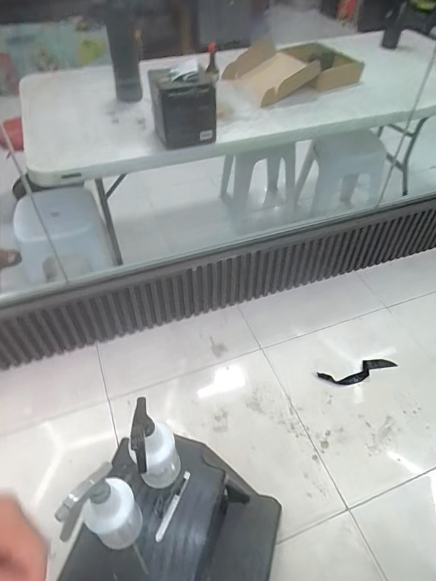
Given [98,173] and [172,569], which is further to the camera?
[98,173]

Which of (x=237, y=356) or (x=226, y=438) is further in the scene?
(x=237, y=356)

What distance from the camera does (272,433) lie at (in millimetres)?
1288

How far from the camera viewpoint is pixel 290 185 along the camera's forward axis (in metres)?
2.043

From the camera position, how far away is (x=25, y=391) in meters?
1.414

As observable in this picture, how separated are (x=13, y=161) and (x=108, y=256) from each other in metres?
0.819

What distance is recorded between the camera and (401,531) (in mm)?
1101

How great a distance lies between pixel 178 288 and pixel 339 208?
1.128 m

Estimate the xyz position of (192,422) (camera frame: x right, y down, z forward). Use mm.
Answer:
(-88, 449, 1304)

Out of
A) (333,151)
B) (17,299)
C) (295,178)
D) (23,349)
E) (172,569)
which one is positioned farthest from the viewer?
(295,178)

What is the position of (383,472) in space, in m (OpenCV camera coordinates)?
(0.519, 0.574, 1.204)

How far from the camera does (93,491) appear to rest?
56.0 centimetres

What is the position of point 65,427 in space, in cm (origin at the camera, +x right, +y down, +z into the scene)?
(-53.2, 48.0, 133.9)

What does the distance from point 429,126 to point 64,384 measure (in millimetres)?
2419

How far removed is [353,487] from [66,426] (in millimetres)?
971

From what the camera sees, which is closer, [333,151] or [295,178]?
[333,151]

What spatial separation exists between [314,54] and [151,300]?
110.4 centimetres

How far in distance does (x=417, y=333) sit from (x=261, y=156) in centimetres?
106.7

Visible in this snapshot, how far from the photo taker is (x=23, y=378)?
1.443 m

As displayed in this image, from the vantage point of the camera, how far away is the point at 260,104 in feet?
4.200

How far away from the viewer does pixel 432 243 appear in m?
1.849

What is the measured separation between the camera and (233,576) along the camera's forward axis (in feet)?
2.902

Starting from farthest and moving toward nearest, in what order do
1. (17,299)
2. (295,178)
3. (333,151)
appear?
(295,178) > (333,151) > (17,299)
